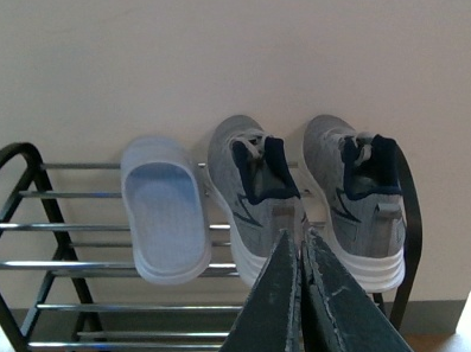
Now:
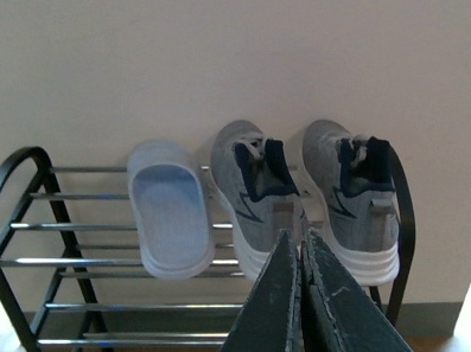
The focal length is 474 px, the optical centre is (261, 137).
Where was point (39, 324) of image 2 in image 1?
[30, 325]
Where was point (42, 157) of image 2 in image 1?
[32, 153]
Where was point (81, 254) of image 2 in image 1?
[75, 252]
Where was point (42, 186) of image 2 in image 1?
[32, 184]
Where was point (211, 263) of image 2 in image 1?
[208, 267]
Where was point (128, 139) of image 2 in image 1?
[122, 134]
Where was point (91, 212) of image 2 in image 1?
[86, 210]
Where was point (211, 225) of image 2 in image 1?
[208, 226]
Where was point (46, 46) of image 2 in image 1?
[35, 37]
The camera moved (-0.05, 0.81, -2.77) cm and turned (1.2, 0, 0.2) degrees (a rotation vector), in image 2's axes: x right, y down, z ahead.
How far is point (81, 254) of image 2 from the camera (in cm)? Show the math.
In image 1: (75, 252)
Lens distortion: small
Corrected for the turn = (75, 252) rotated by (-1.2, 0, -0.2) degrees = (74, 263)
Parallax in y = 263 − 254 = 9 px, too small to triangulate
Depth by eye ≈ 77.8 cm
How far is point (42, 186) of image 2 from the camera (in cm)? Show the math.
In image 1: (32, 184)
Lens distortion: small
Corrected for the turn = (32, 184) rotated by (-1.2, 0, -0.2) degrees = (32, 195)
Parallax in x = 32 − 42 = -10 px
Pixels from centre = 32 − 261 = -229 px
Depth = (focal length × move right − pixels from centre × move ahead) / parallax = (474 × (-0.05) − (-229) × (-2.77)) / (-10) = (-23.7 − 634.33) / (-10) = -658.03 / (-10) = 65.8 cm
